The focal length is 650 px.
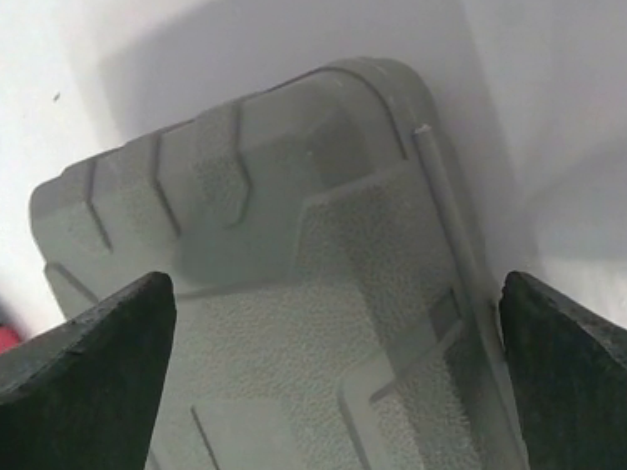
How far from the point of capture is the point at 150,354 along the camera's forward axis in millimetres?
135

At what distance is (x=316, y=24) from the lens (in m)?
0.170

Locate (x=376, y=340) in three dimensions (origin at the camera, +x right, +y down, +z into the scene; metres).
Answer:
(0.013, 0.021, 0.130)

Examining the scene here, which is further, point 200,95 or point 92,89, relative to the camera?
point 92,89

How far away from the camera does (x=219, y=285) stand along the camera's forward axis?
147mm

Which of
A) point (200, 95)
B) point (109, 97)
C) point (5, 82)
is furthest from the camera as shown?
point (5, 82)

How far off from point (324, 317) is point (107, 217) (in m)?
0.061

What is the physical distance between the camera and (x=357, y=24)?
0.536ft

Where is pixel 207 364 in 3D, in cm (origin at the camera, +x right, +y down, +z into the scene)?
(-2.5, 3.1, 15.8)

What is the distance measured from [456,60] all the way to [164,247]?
0.268 ft

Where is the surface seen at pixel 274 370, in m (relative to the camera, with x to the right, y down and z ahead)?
(-0.009, 0.030, 0.147)

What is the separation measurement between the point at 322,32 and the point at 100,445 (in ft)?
0.372

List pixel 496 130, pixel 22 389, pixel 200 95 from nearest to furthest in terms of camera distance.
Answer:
1. pixel 22 389
2. pixel 496 130
3. pixel 200 95

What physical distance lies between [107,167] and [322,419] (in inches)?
3.12

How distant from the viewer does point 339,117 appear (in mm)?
126

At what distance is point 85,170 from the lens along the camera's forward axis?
0.168 m

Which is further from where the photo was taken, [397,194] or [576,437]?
[397,194]

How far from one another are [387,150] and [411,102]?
0.063 feet

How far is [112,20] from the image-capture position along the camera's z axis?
0.209 metres

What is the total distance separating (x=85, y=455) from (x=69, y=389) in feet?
0.045

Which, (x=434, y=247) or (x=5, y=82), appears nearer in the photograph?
(x=434, y=247)

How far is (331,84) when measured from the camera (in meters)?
0.132

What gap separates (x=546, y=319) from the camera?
0.118 m
